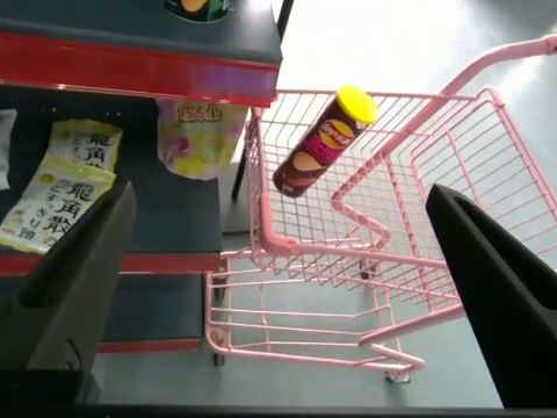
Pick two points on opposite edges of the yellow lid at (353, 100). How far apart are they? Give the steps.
True size ≈ 6.4 cm
Endpoints: (341, 88), (374, 121)
Size in the image = √((374 - 341)² + (121 - 88)²) = 47 px
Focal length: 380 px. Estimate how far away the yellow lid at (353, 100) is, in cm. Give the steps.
Depth = focal length · true size / size in the image = 380 · 6.4 / 47 = 51.7 cm
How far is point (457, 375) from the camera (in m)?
1.213
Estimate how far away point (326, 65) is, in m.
2.057
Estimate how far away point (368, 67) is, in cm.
211.7
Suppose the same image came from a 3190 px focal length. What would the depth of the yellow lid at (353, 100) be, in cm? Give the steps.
Depth = focal length · true size / size in the image = 3190 · 6.4 / 47 = 434.4 cm
